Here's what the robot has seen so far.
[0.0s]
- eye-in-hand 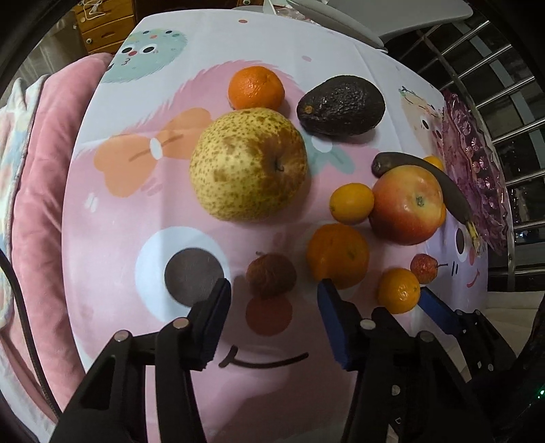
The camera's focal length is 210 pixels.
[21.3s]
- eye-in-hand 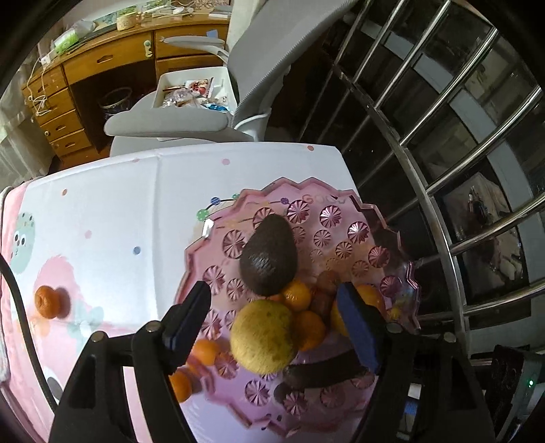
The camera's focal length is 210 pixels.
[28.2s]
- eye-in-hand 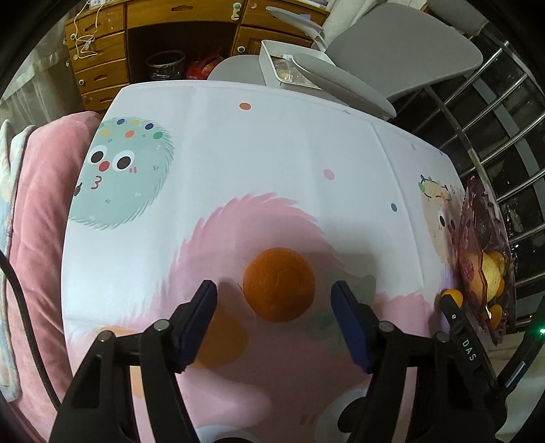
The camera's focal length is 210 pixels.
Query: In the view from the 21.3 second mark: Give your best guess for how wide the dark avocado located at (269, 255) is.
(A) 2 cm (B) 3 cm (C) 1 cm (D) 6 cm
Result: D
